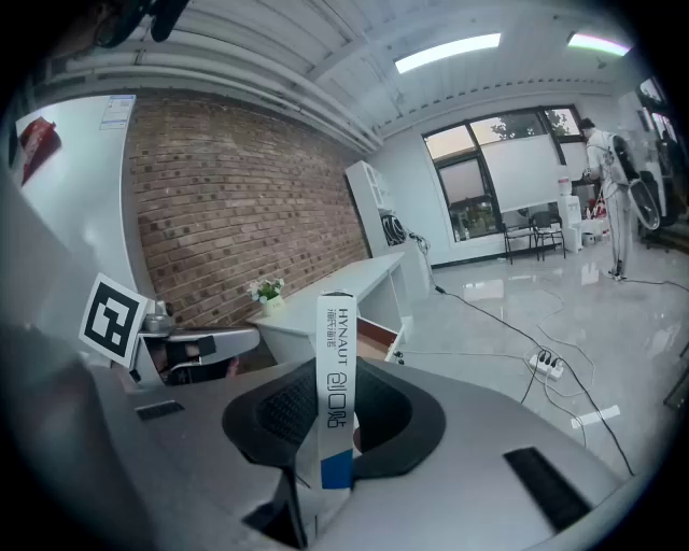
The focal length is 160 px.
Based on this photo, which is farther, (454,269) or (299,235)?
(454,269)

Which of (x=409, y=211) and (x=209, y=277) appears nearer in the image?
(x=209, y=277)

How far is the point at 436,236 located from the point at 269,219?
279.8 cm

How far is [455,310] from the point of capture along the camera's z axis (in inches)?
56.86

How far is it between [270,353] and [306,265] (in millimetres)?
701

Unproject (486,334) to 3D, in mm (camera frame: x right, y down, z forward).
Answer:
(1115, 437, 992)

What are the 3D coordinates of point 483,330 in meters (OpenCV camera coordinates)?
(1.129, 0.423, 1.033)

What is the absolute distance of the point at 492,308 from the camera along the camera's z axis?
121.8 cm

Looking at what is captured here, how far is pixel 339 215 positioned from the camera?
174.9 centimetres

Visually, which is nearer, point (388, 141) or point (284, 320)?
point (284, 320)

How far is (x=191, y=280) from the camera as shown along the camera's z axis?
0.64 meters

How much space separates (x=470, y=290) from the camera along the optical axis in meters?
1.67

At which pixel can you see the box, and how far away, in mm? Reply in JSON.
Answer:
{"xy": [336, 367], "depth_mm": 91}

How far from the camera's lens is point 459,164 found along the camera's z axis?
87.77 inches

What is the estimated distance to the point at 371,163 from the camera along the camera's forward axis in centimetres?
278.6

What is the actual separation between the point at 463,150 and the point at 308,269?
341.9 centimetres

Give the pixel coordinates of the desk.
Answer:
(361,283)

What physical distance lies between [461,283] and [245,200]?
2.52 metres

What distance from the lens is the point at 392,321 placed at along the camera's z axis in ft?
4.27
